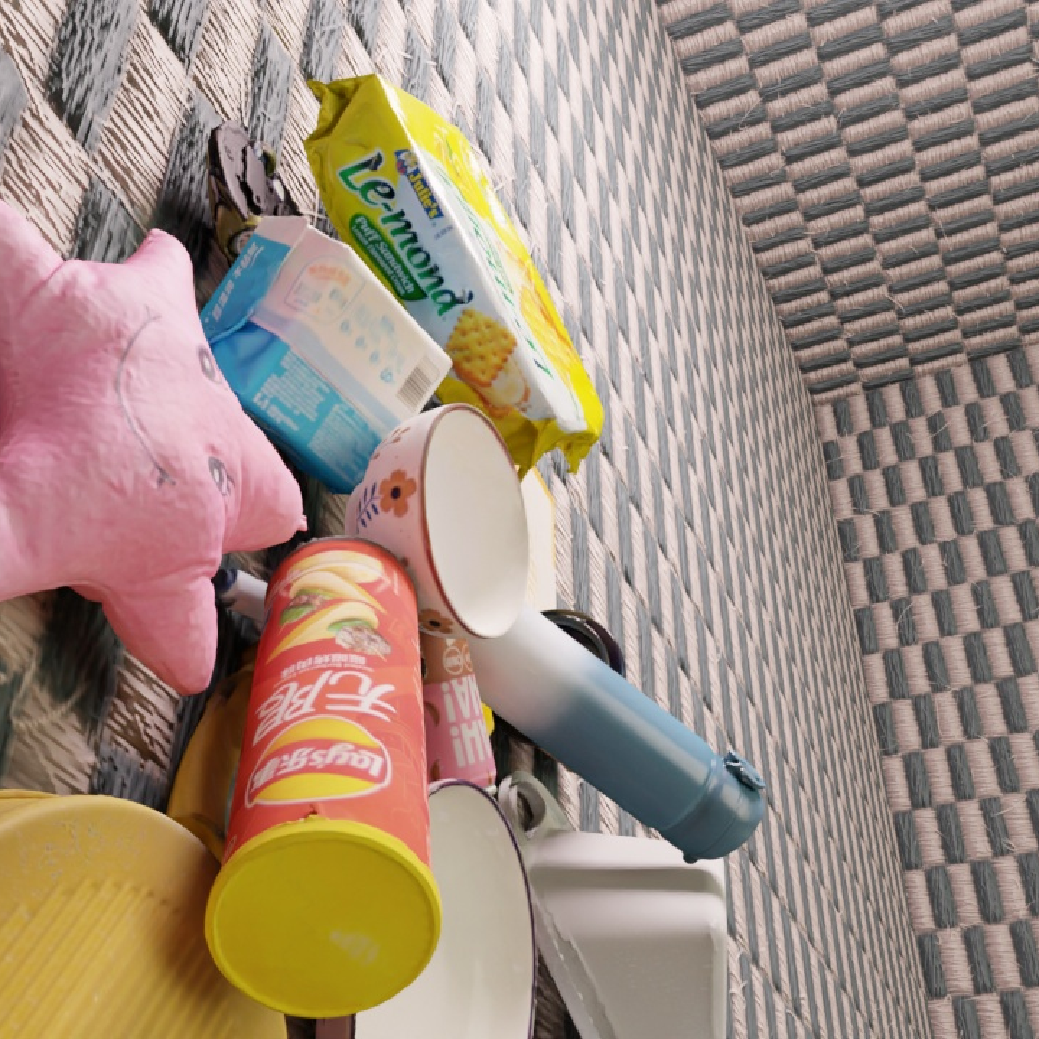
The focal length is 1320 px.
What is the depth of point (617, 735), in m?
0.744
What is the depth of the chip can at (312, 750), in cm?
49.3
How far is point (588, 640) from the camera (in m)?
0.836
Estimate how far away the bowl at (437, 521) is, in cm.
64.2
